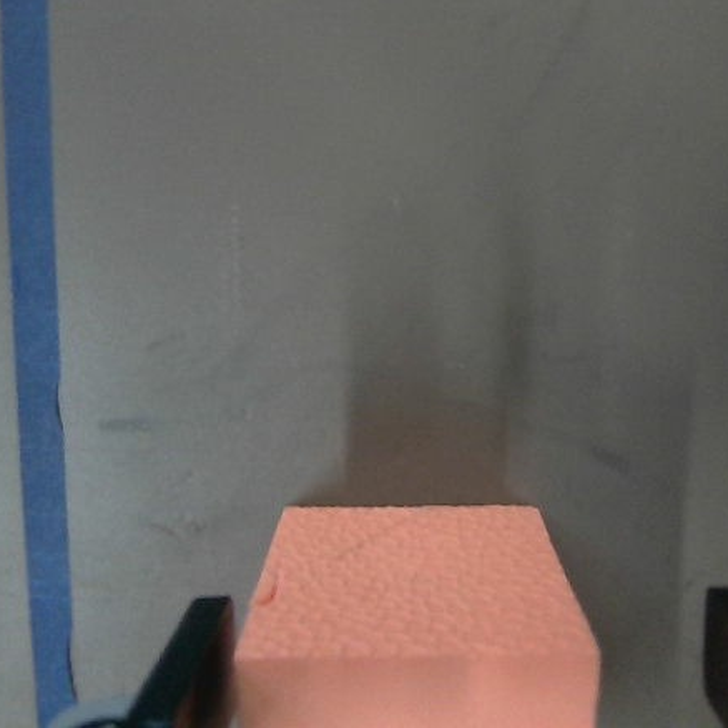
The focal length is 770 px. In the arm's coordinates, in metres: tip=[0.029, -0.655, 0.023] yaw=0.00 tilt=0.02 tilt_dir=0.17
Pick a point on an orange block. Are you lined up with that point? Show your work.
Orange block: pixel (398, 615)
Going straight down, the gripper lands at: (465, 609)
Error right in the image ≈ -0.013 m
Error up in the image ≈ 0.014 m
Image right, in the arm's axes = (cos(yaw), sin(yaw)) = (cos(0.00), sin(0.00)) = (1.000, 0.000)
Image up, in the arm's axes = (-sin(yaw), cos(yaw)) = (0.000, 1.000)
Move = error right * image right + error up * image up = -0.013 * (1.000, 0.000) + 0.014 * (0.000, 1.000) = (-0.013, 0.014) m
New position = tip + move = (0.029, -0.655) + (-0.013, 0.014) = (0.016, -0.641) m
Length of the move = sqrt((-0.013)^2 + 0.014^2) = 0.019 m
Lined up (within 0.02 m)? 0.019 < 0.02, so yes
